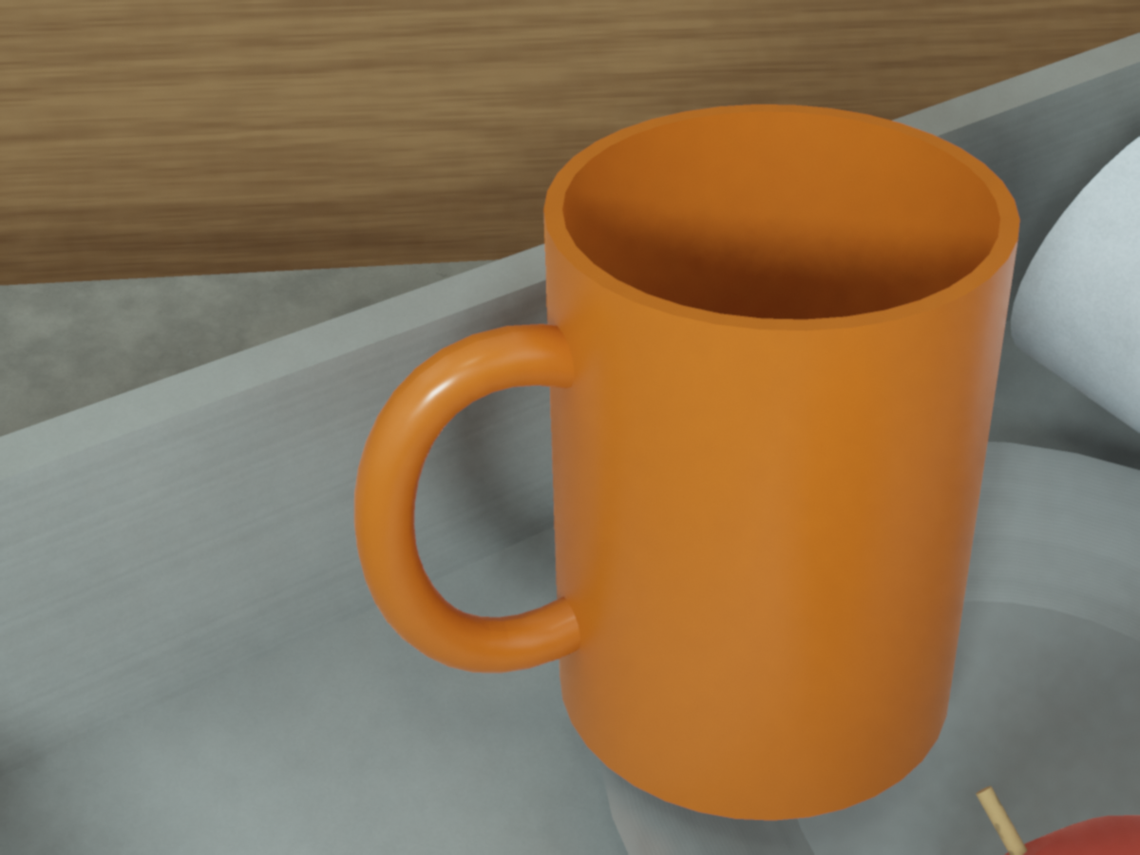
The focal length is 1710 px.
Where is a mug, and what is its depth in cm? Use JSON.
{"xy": [737, 451], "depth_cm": 25.7}
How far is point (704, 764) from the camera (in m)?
0.298
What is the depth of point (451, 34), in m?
0.657
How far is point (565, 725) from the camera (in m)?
0.350
